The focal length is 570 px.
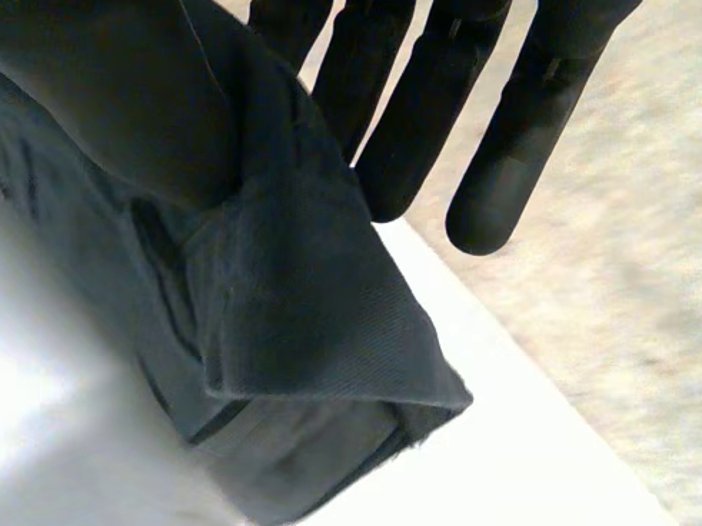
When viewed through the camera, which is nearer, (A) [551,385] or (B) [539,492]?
(B) [539,492]

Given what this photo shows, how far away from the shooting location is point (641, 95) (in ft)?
1.990

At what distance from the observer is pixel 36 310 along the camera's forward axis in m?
0.268

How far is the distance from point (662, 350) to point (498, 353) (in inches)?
6.91

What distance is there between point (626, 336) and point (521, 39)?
356 mm

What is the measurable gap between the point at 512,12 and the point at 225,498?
0.595 m

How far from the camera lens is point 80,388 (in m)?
0.261

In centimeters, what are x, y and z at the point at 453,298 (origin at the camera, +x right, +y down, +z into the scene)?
(12.0, 4.1, 67.7)

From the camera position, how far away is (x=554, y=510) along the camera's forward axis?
0.490m

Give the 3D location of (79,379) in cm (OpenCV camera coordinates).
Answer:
(-13.0, 5.6, 26.3)

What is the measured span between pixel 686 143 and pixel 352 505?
1.668ft

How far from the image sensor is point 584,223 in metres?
0.653

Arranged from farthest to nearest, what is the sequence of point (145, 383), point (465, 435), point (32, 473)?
point (465, 435), point (145, 383), point (32, 473)

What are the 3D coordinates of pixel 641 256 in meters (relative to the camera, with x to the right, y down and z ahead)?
(0.314, -0.008, 0.635)

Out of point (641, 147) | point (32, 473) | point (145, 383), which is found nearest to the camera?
point (32, 473)

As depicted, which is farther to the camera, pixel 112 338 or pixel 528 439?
pixel 528 439

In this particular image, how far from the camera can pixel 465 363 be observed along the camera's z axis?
0.569 metres

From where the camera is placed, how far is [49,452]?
0.763 ft

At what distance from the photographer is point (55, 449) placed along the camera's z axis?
0.235m

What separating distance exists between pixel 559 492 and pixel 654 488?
225mm

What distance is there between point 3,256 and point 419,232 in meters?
0.537

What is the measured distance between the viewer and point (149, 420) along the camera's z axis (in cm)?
27.5

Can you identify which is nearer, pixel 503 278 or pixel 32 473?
pixel 32 473
